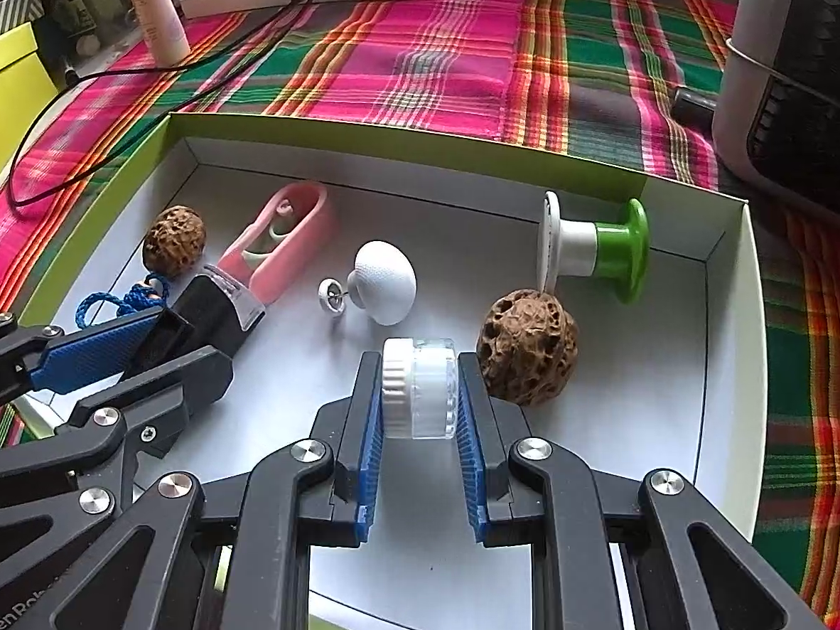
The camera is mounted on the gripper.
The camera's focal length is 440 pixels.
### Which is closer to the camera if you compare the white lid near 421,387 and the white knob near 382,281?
The white lid

